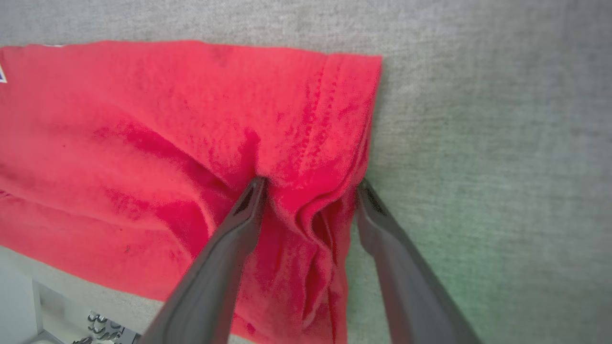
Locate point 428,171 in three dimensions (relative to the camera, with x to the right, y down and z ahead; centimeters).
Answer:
(4.4, 0.0, 8.3)

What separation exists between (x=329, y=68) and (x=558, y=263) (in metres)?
0.10

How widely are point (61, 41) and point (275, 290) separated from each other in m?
0.19

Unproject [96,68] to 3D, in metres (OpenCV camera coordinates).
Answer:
(-0.103, -0.050, 0.112)

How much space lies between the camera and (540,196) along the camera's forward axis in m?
0.07

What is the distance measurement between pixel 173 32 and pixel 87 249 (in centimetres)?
15.2

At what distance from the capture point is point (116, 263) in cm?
14.3

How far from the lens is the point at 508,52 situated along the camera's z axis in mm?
71

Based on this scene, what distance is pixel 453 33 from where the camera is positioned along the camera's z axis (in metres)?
0.07

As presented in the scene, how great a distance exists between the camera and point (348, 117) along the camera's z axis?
0.09 m

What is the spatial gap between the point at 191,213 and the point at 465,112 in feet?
0.41

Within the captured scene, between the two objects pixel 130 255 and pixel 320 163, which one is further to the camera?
pixel 130 255

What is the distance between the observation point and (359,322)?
0.10 meters

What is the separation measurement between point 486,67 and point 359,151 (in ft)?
0.16

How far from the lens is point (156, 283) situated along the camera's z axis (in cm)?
13.4

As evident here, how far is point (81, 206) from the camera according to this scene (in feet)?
0.46

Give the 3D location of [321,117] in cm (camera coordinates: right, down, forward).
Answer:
(0.6, -2.0, 8.7)

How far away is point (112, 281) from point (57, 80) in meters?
0.12

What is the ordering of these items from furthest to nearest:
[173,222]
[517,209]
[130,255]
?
[130,255]
[173,222]
[517,209]

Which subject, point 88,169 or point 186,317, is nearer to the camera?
point 186,317

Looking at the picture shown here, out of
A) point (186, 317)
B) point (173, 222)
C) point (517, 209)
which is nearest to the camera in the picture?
point (186, 317)

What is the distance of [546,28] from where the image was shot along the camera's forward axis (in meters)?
0.07

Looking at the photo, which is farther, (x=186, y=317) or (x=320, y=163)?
(x=320, y=163)
